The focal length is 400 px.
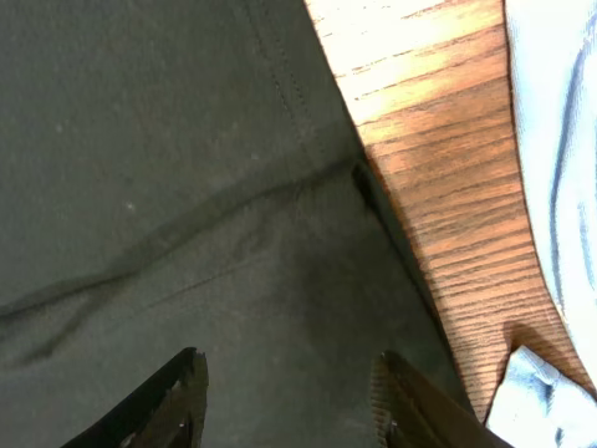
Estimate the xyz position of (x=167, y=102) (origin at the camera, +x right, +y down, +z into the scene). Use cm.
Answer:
(-5.1, -4.7, 15.6)

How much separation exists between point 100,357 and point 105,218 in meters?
0.077

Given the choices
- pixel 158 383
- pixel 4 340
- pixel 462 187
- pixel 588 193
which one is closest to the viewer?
pixel 158 383

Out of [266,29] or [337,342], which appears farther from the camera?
[337,342]

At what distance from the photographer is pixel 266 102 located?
14.8cm

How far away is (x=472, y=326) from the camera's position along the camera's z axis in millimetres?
158

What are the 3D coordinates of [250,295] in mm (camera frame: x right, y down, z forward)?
(-21, 31, 174)

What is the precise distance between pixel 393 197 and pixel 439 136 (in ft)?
0.086

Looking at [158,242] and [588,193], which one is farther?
[158,242]

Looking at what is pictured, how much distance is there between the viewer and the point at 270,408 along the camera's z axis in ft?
0.627

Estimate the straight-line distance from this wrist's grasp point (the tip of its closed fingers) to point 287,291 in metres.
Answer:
0.076

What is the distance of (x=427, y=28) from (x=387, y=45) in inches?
0.52

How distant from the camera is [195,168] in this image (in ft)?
0.530

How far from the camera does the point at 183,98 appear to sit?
154mm

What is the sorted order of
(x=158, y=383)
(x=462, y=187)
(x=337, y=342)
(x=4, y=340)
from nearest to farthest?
(x=158, y=383), (x=462, y=187), (x=337, y=342), (x=4, y=340)

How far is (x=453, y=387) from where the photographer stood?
0.168 meters

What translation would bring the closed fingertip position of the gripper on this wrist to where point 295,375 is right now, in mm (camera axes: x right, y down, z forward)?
(1, 34, 88)

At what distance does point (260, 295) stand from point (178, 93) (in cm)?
8.8

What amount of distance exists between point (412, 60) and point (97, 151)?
13.0 cm

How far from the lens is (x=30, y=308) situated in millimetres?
204

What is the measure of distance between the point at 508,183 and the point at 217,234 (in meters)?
0.112

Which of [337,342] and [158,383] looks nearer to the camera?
[158,383]

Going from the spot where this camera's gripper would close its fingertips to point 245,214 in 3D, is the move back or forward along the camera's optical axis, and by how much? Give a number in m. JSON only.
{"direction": "forward", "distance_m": 0.068}

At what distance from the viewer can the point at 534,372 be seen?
149mm

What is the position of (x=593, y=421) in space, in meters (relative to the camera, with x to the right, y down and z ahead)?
(0.105, 0.070, 0.145)

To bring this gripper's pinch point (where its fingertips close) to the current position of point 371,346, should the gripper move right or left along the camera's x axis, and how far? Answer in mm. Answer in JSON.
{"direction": "right", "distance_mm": 33}

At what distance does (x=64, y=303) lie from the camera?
0.648ft
